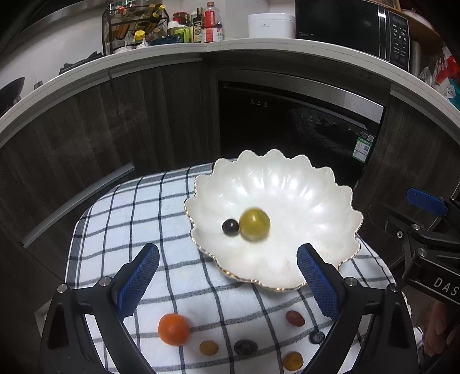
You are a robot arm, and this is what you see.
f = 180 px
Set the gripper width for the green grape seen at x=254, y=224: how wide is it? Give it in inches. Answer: 1.9 inches
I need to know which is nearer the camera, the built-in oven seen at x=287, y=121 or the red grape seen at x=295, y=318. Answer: The red grape
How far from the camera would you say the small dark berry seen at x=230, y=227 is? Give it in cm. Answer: 27.6 centimeters
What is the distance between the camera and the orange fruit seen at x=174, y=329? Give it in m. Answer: 0.153 meters
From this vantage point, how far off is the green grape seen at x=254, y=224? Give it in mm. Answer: 262 millimeters
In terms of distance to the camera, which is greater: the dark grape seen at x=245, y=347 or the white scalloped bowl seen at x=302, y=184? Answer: The white scalloped bowl
